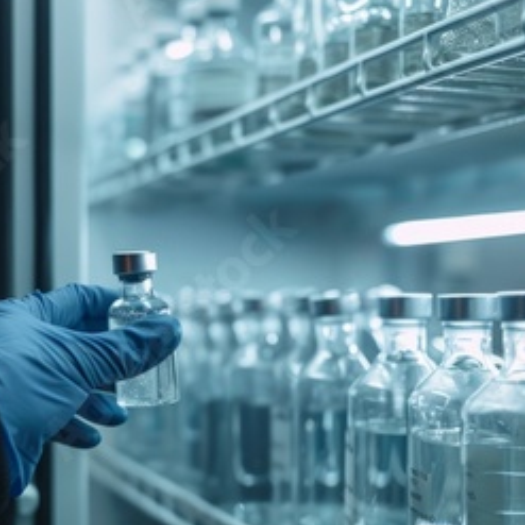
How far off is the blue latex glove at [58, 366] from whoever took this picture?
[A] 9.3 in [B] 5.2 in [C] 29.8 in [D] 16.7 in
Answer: [C] 29.8 in
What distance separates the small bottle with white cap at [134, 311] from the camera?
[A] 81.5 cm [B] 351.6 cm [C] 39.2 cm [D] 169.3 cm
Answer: [A] 81.5 cm
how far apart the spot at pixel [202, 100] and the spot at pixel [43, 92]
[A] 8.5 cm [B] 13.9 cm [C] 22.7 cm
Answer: [C] 22.7 cm
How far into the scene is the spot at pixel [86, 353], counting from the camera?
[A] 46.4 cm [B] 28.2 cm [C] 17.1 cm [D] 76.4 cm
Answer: [D] 76.4 cm
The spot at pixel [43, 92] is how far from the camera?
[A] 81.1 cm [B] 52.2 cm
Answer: [A] 81.1 cm
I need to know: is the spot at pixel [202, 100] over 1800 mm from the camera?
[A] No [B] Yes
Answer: [A] No
